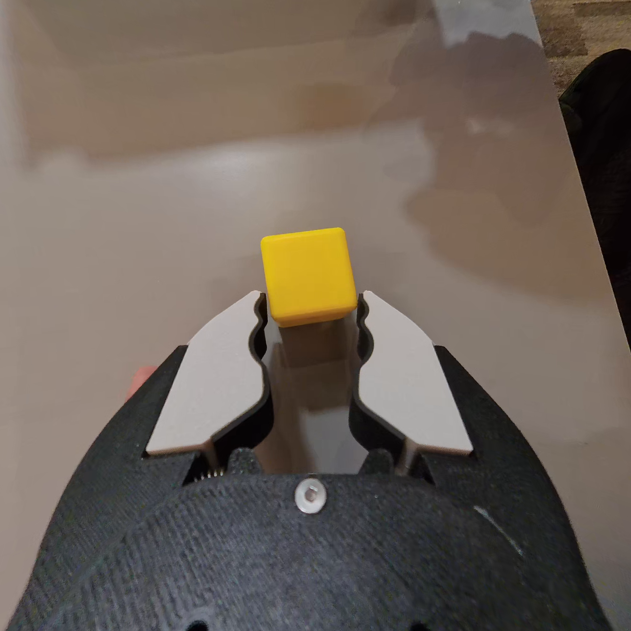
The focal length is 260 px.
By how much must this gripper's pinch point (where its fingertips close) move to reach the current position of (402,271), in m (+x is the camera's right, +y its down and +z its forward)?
(0.058, -0.019, 0.028)

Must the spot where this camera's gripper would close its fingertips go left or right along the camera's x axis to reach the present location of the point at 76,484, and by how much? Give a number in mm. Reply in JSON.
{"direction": "left", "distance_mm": 48}

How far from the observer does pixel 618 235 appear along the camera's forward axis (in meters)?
0.204

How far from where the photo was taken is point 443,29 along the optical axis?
0.645 ft

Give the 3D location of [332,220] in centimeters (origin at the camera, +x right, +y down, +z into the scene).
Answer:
(1.1, -6.2, 17.3)

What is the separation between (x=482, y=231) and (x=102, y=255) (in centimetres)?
24.3

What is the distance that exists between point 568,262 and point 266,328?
0.208m

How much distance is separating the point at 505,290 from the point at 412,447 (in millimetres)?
159

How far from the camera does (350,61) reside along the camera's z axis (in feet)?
0.617

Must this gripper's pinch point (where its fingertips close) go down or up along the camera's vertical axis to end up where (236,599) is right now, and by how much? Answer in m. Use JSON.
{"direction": "down", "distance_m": 0.051}

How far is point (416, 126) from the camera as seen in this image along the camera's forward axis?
0.185 m

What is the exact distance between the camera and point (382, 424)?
0.220 ft

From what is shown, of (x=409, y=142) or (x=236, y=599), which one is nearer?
(x=236, y=599)

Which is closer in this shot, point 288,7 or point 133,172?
point 133,172

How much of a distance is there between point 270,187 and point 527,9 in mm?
248

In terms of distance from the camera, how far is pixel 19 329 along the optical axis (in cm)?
15.1

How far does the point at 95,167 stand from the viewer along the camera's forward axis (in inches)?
6.52

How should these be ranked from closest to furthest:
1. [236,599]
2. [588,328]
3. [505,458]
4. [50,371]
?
[236,599] → [505,458] → [50,371] → [588,328]

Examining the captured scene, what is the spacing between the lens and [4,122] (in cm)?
16.5

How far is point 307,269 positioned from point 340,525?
0.098 metres

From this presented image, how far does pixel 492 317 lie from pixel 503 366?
3.1 centimetres

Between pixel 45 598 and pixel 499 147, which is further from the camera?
pixel 499 147

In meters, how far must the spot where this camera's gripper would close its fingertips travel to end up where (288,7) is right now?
0.217

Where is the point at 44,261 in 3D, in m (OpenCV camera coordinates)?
(-0.160, -0.032, 0.156)

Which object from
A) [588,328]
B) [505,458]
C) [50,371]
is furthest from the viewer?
[588,328]

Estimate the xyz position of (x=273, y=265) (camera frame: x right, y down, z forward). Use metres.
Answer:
(-0.020, -0.024, 0.124)

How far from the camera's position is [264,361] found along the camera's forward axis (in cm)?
15.8
